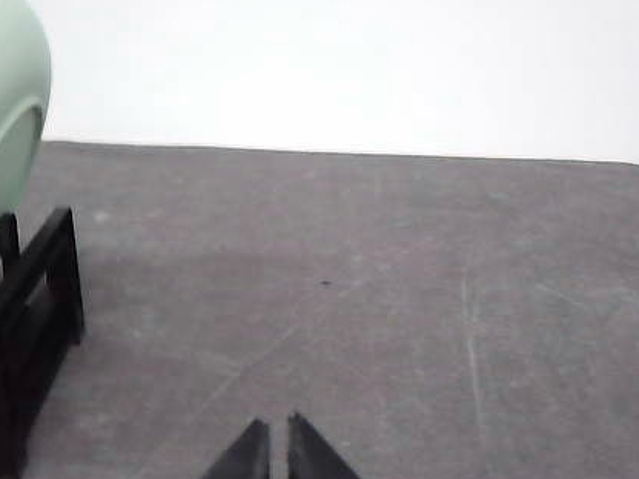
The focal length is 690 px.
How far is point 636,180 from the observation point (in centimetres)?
72.2

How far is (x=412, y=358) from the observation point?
396 millimetres

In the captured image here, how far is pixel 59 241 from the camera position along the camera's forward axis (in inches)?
13.45

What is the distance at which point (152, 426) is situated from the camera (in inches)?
12.79

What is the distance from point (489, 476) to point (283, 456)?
0.305 feet

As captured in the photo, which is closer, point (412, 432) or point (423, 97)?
point (412, 432)

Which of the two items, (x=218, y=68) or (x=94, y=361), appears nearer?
(x=94, y=361)

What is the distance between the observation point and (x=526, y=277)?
503 mm

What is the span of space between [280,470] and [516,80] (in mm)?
545

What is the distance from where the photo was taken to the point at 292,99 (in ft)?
2.376

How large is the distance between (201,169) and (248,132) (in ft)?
0.313

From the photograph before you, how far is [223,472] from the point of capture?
100mm

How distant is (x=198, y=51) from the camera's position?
70.0 cm

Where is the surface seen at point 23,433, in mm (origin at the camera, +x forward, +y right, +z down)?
(301, -132, 87)

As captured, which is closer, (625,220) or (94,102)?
(625,220)

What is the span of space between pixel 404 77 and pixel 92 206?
345mm

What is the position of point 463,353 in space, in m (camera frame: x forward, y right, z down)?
(0.405, 0.083, 0.066)

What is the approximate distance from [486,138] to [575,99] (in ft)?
0.310

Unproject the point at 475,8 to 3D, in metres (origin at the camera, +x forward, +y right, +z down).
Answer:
(0.701, 0.150, -0.224)

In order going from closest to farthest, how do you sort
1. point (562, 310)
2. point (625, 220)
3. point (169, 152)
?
point (562, 310) < point (625, 220) < point (169, 152)

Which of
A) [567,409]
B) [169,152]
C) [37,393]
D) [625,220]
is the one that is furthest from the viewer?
[169,152]

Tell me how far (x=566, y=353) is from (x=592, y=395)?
0.129ft

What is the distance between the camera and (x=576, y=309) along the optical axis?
1.523 feet
